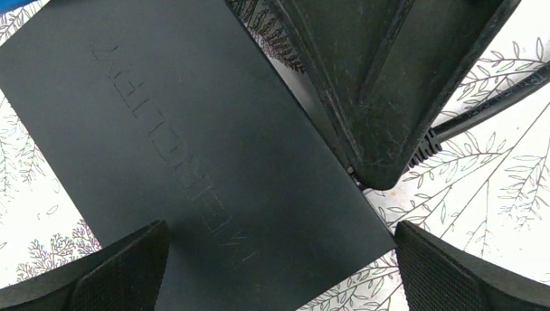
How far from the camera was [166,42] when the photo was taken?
154 mm

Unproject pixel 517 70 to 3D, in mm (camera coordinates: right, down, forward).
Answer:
(95, -33, 149)

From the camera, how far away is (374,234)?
135 mm

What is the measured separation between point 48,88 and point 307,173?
0.372 feet

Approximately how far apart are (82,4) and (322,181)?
4.71 inches

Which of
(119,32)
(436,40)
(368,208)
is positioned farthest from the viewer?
(119,32)

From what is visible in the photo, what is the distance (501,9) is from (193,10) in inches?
4.18

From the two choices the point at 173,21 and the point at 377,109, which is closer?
the point at 377,109

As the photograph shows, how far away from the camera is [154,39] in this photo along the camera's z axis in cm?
15.5

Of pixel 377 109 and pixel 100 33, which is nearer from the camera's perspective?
pixel 377 109

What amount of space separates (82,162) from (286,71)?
0.302 feet

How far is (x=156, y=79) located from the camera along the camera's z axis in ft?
0.507

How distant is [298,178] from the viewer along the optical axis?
0.464 feet

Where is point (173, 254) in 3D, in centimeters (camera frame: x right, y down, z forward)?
(-4.0, 3.9, 15.2)

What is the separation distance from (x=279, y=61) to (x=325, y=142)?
0.158ft

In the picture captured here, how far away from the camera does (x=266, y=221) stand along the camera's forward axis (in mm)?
144

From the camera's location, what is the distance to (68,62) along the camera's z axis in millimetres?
163

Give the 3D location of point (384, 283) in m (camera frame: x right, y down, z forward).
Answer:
(0.046, 0.054, 0.159)

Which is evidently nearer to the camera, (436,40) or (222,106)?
(436,40)

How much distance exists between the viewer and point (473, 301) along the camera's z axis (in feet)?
0.274

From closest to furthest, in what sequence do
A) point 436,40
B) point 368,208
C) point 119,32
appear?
point 436,40
point 368,208
point 119,32

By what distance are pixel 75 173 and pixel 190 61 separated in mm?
66

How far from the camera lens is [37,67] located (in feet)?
0.546
